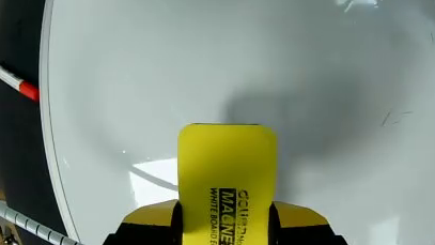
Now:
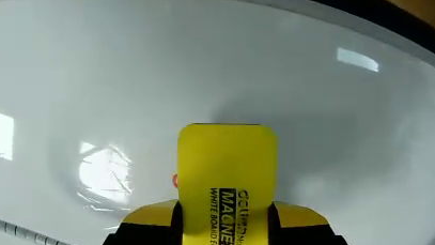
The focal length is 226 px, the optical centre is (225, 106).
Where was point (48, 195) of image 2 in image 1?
[264, 12]
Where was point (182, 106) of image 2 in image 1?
out of view
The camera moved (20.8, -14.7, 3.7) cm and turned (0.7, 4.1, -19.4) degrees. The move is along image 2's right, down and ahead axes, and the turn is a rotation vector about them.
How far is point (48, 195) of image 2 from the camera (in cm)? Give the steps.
In image 1: (264, 12)
Lens distortion: too large to triangulate
Depth by eye ≈ 14.8 cm
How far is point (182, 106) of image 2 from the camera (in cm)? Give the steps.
In image 1: out of view, so can't triangulate
Depth by eye ≈ 15.7 cm
